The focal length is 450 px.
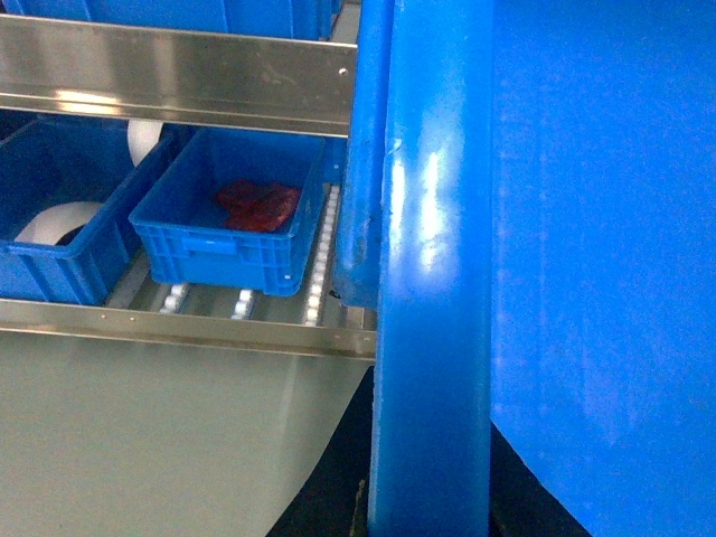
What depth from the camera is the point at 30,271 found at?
81.4 centimetres

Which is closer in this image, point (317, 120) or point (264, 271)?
point (317, 120)

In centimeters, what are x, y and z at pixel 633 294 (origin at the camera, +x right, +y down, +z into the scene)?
(13.2, 0.9, 22.5)

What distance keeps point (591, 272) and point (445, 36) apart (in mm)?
187

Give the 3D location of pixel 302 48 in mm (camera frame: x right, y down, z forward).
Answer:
(-64, -224, 440)

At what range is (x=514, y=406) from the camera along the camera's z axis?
0.212 meters

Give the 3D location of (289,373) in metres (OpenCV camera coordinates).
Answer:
(-0.213, 0.258, 1.221)

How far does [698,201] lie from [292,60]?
370 mm

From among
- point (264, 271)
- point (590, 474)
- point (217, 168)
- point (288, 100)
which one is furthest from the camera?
point (217, 168)

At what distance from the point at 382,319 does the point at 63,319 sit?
103.3 centimetres

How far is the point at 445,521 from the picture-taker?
0.062 metres

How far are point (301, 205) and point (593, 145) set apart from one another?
743mm

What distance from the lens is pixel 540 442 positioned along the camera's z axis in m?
0.209

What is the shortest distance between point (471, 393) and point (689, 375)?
215 millimetres

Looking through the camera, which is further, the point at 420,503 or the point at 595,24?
the point at 595,24

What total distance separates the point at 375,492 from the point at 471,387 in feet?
0.065

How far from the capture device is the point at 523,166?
230mm

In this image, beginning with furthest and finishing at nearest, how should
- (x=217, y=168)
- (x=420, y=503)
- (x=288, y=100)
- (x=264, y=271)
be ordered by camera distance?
(x=217, y=168) > (x=264, y=271) > (x=288, y=100) > (x=420, y=503)

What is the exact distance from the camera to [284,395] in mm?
1180

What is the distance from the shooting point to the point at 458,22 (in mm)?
73

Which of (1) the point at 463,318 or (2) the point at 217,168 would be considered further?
(2) the point at 217,168

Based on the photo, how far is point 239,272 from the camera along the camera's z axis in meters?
0.927

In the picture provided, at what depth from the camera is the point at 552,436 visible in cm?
21.0
